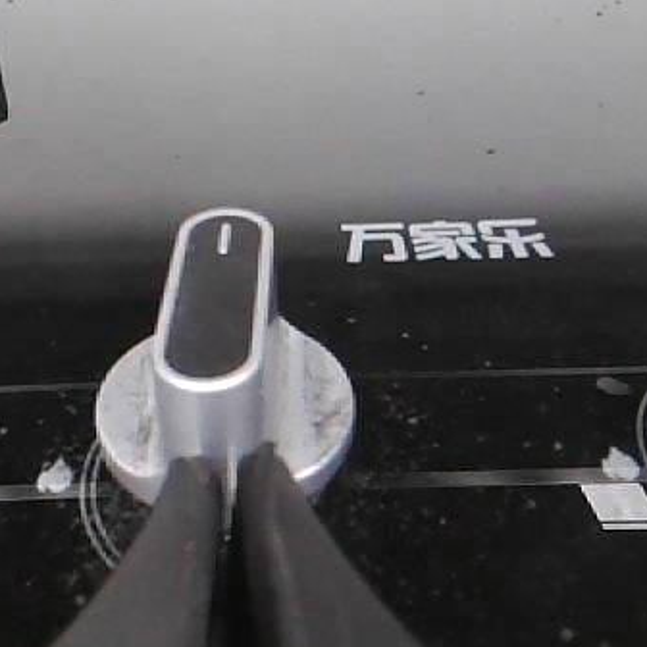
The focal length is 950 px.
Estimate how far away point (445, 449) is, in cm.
17.2
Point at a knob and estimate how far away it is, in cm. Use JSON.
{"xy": [224, 380], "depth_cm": 13.0}
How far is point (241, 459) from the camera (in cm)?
12.4
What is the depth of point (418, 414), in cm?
18.0
